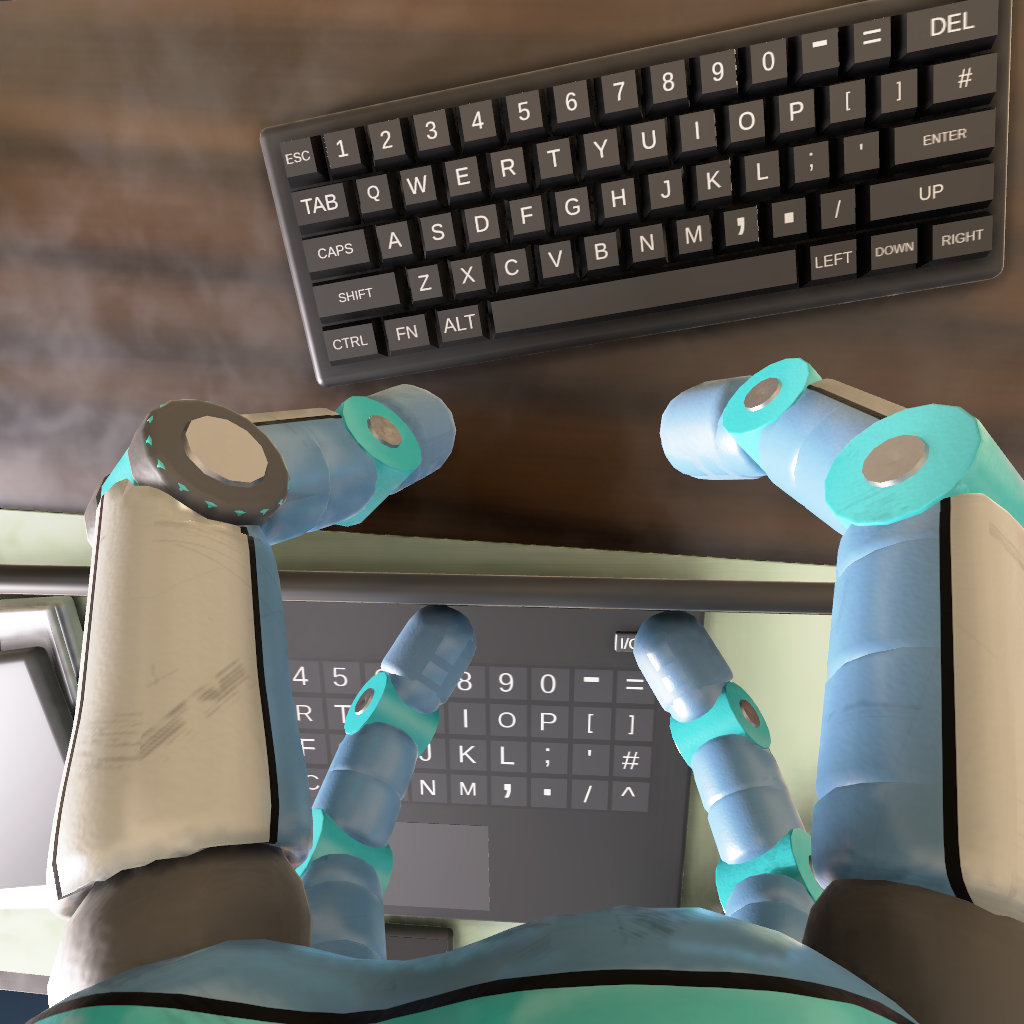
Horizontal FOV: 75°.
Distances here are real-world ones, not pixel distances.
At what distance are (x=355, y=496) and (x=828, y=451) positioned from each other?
0.056 m

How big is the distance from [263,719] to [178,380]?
13.26 inches

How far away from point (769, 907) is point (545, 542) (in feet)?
0.846

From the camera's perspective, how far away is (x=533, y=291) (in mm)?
290

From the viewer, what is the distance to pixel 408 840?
39.1 centimetres

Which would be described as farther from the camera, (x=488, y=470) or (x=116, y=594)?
(x=488, y=470)

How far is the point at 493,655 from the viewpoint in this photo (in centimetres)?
35.4

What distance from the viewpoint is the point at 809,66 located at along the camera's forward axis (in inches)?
10.04

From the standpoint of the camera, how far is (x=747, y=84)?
10.27 inches

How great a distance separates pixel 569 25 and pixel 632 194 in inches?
3.31

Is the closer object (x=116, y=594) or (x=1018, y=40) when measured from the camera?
(x=116, y=594)

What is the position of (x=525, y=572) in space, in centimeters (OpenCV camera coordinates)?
(0.7, 3.2, 35.3)

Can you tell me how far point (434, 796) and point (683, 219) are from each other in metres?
0.326

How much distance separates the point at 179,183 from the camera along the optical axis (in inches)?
12.33

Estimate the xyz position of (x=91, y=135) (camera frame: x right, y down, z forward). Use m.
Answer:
(-0.198, -0.177, 0.310)

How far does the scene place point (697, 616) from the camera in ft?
1.115

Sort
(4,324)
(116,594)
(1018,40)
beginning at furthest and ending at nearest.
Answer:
1. (4,324)
2. (1018,40)
3. (116,594)

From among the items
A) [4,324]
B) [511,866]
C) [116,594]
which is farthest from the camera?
[511,866]

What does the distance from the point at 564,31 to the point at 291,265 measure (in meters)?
0.157

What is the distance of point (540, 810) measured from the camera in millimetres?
379

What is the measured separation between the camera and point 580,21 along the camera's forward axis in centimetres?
28.4

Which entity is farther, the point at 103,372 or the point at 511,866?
the point at 511,866

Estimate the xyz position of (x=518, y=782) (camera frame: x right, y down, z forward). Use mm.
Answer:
(4, 154, 374)
